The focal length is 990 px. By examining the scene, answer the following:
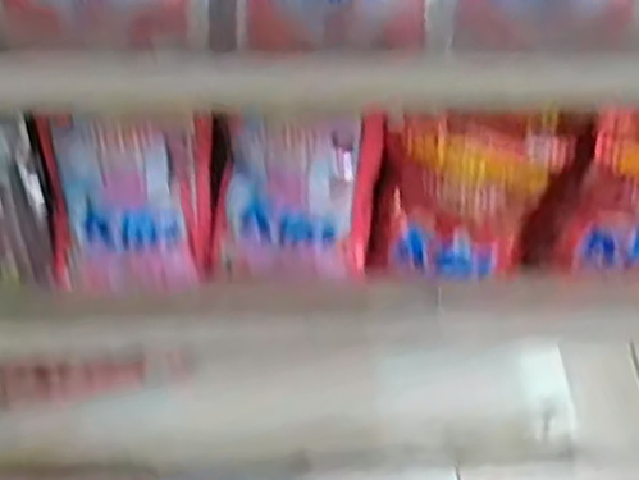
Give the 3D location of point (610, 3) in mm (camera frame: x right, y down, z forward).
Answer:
(121, -99, 425)

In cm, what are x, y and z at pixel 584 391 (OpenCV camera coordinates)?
(40.5, 23.2, 152.8)

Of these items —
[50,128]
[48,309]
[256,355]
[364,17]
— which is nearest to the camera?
[364,17]

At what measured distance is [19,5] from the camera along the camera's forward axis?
0.391 meters

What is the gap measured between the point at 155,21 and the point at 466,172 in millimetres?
193

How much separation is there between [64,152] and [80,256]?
2.55 inches

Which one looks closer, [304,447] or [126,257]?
[126,257]

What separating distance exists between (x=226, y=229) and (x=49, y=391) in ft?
1.010

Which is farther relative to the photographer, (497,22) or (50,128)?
(50,128)

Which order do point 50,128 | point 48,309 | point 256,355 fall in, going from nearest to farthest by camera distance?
point 50,128 → point 48,309 → point 256,355

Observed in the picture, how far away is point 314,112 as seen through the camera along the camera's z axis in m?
0.517

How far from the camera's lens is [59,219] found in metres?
0.560

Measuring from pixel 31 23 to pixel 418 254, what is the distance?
0.867ft

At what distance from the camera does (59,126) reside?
51.7cm

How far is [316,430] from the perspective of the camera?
77.9cm

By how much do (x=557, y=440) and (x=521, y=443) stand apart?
3.0cm

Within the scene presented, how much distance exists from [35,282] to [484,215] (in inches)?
9.97

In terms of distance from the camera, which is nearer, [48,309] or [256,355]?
[48,309]

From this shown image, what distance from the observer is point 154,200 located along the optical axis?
1.769ft

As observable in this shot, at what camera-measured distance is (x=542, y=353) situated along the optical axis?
2.808 feet

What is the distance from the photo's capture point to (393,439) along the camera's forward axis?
0.785 meters

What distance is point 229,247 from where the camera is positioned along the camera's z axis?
0.580 m

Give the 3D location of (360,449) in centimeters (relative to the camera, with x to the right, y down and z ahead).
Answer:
(3.3, 16.7, 78.6)
